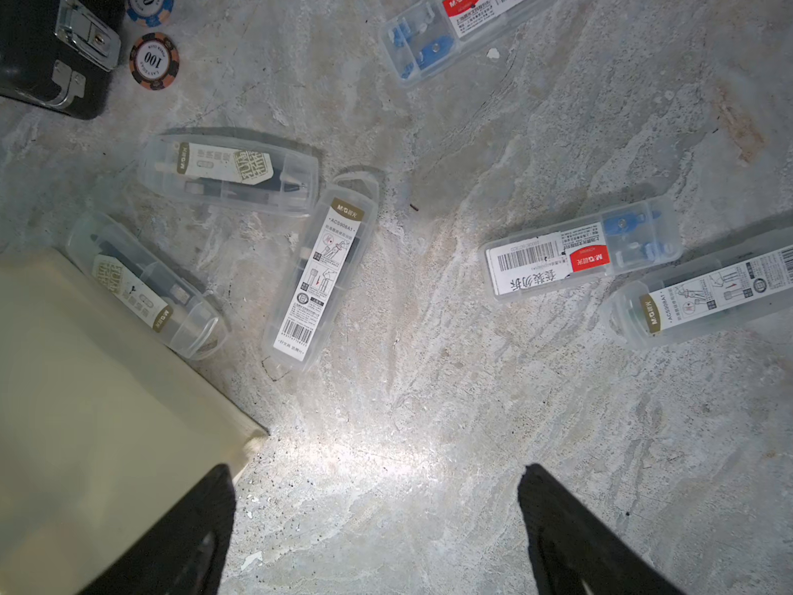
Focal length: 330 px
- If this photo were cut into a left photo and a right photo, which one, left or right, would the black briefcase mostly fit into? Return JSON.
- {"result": "left"}
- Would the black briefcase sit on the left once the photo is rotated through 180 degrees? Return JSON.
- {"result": "no"}
